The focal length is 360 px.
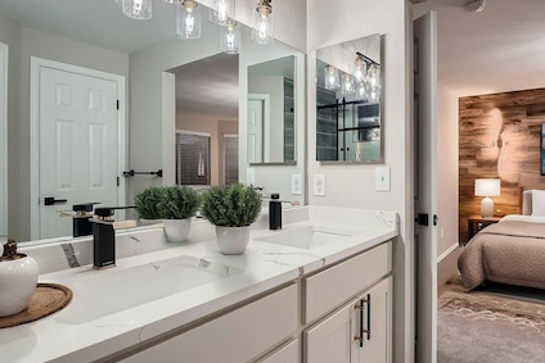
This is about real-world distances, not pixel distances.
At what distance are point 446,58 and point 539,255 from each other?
7.06 ft

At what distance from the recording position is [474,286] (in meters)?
3.38

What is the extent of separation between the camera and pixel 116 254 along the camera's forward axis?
142cm

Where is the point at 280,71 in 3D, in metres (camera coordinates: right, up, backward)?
(0.06, 0.66, -2.15)

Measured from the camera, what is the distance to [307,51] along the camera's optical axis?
221cm

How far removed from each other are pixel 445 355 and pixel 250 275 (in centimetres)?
188

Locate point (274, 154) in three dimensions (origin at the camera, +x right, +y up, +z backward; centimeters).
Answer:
(2, 16, -215)

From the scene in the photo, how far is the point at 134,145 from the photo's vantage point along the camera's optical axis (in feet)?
5.03

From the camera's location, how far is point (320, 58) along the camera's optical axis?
2.13 m

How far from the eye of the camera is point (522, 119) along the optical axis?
187 inches

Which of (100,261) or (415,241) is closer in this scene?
(100,261)

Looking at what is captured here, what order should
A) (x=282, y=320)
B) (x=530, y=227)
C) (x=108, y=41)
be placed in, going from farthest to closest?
(x=530, y=227) → (x=108, y=41) → (x=282, y=320)

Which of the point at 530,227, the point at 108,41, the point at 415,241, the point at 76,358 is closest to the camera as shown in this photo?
the point at 76,358

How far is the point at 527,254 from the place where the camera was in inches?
125

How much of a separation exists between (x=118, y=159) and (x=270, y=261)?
28.0 inches

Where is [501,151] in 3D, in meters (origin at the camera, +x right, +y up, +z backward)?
(3.39, 0.43, -4.93)

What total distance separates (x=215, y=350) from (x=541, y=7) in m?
3.05

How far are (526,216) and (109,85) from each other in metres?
5.04

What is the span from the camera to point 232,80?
1.91m

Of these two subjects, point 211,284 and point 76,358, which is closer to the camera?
point 76,358

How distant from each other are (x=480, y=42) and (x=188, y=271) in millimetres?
3260

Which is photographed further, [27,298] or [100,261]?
[100,261]

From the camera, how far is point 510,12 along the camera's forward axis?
2.48m
